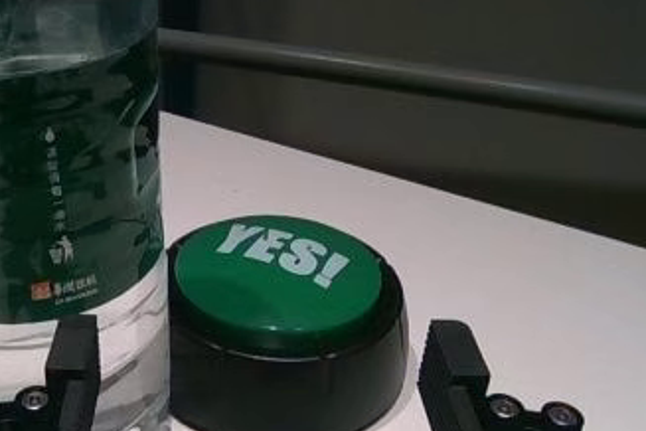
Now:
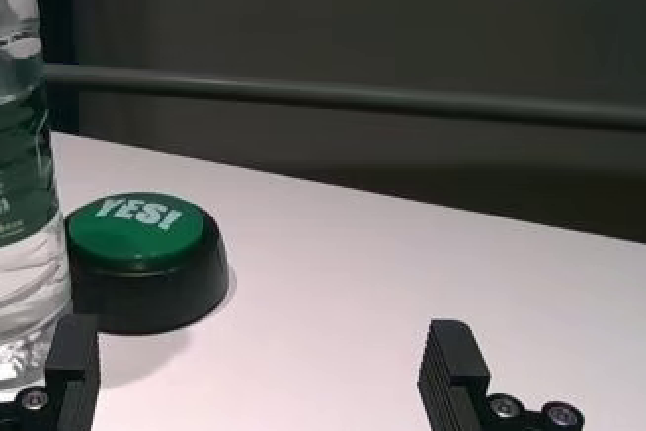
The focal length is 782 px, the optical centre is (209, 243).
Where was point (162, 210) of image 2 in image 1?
[320, 253]
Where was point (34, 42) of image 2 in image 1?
out of view
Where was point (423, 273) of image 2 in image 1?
out of view
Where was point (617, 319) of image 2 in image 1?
out of view
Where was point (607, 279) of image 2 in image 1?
out of view
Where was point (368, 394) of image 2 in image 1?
out of view
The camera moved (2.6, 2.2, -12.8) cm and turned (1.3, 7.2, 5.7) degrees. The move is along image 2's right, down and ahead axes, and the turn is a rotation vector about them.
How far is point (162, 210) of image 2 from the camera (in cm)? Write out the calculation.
In image 1: (320, 253)
Lens distortion: small
Without the rotation = (320, 253) rotated by (-1.3, -7.2, -5.7) degrees = (222, 264)
Disparity in x = 222 - 162 = 60 px
Pixels from centre = 222 - 209 = 13 px
Depth = (focal length · move right - pixels from centre · move ahead) / disparity = (782 · 2.6 - 13 · (-12.8)) / 60 = (2033.2 - (-166.4)) / 60 = 2199.6 / 60 = 36.7 cm
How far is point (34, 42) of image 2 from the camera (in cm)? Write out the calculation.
In image 1: out of view, so can't triangulate
Depth ≈ 27.5 cm
